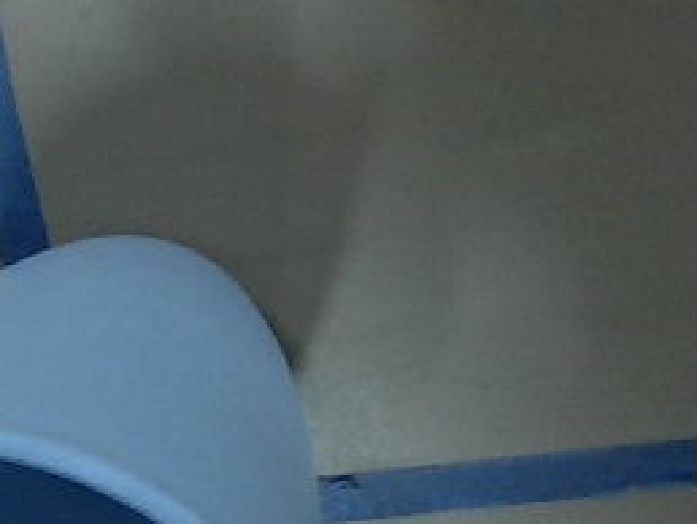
Compare the depth of the spot at (93, 436) and the spot at (479, 168). Which is farther?
A. the spot at (93, 436)
B. the spot at (479, 168)
-> B
Estimate the distance from the camera to the spot at (371, 252).
A. 40.8 centimeters
B. 12.2 centimeters
C. 22.3 centimeters
-> C
what is distance of the spot at (522, 352) to the camera
A. 22.9 centimeters
B. 6.5 centimeters
C. 12.2 centimeters
-> A
